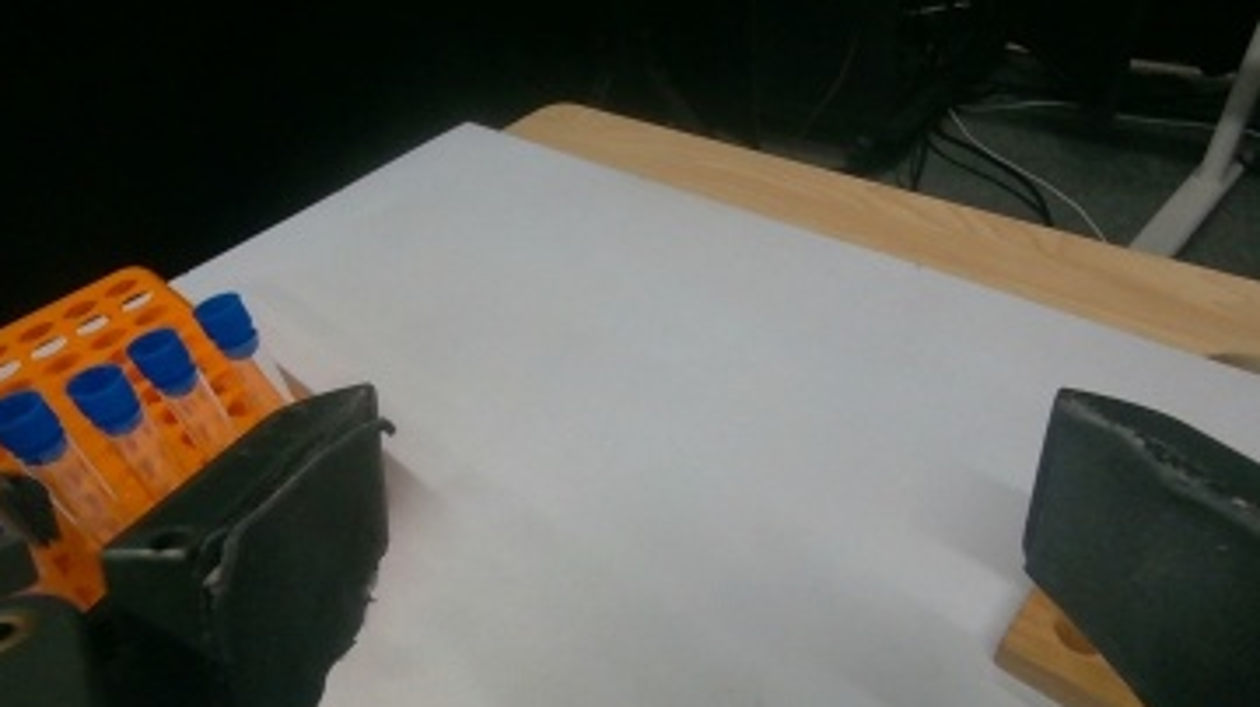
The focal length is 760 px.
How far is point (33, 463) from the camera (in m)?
0.233
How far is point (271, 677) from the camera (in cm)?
6.7
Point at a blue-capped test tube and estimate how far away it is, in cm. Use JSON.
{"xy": [159, 351], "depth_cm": 24.0}
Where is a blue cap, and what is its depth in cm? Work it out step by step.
Location: (19, 418)
Edge pixels: (0, 399), (57, 456)
Size in the image = sqrt((57 - 0)^2 + (456 - 399)^2) = 81 px
Actual size: about 2.6 cm
Depth = focal length * actual size / size in the image = 760 * 2.6 / 81 = 24.4 cm
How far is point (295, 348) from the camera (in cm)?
43.4
